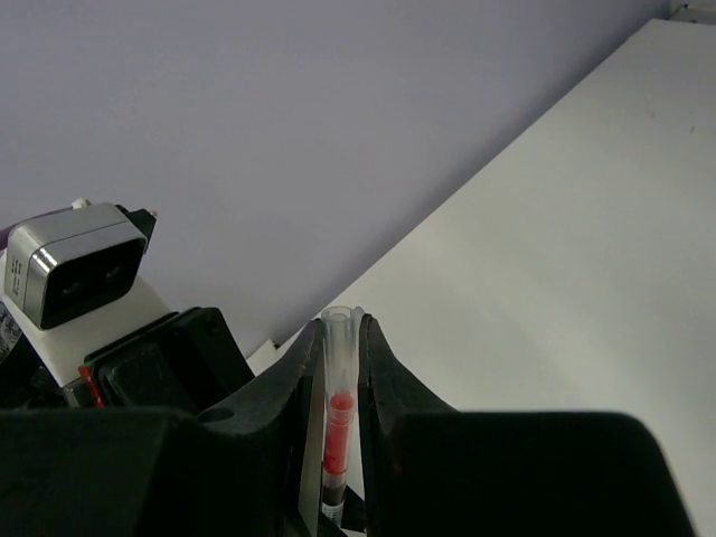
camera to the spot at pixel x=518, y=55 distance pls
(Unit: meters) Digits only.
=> 0.549
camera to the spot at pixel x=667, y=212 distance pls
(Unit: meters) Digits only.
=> 0.415
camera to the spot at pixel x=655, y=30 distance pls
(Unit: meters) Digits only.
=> 0.552
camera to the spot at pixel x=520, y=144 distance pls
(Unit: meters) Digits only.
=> 0.583
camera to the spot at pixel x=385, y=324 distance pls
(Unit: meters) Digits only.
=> 0.552
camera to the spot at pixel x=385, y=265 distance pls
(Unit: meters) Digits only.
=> 0.613
